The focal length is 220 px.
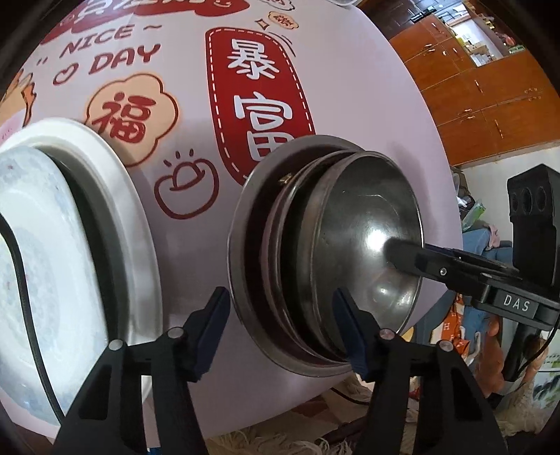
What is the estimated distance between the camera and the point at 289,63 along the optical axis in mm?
181

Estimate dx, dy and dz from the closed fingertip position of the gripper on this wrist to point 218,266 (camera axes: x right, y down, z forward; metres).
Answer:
(-0.039, -0.016, 0.006)

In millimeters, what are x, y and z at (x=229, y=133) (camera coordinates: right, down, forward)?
(-37, -78, 146)

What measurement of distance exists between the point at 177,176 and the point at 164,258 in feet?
0.177

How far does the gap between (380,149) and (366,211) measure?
149 millimetres

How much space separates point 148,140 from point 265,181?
3.63 inches

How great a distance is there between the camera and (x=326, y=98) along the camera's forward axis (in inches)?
7.77

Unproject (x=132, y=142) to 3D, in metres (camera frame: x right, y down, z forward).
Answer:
(-0.101, -0.066, 0.113)

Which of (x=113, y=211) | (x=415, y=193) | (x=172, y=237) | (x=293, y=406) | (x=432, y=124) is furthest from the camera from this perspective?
(x=432, y=124)

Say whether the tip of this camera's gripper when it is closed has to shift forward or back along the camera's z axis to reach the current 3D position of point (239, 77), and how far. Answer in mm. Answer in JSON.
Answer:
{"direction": "forward", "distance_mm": 23}

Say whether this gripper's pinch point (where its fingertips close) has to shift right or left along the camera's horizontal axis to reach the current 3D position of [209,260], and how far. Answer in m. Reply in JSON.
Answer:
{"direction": "left", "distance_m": 0.044}

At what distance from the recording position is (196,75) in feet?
0.445

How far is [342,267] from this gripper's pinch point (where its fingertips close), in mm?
44

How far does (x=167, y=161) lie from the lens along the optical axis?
12.5 cm

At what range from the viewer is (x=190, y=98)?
0.133 metres

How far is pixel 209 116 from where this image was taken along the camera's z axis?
13.9cm

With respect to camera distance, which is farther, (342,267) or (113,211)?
(342,267)

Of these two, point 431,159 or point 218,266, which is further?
point 431,159

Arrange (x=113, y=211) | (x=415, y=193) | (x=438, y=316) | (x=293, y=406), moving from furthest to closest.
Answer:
(x=438, y=316) > (x=415, y=193) > (x=293, y=406) > (x=113, y=211)

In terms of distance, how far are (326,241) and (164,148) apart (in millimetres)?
124

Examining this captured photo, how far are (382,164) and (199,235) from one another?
126 millimetres

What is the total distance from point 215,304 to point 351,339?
0.063 metres

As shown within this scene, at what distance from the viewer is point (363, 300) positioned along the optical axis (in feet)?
0.454

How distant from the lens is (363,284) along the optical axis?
140 millimetres

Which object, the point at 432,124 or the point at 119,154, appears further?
the point at 432,124

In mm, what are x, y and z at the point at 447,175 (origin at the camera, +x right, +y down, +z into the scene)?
(376, -139, 357)

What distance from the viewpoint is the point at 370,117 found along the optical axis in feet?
0.763
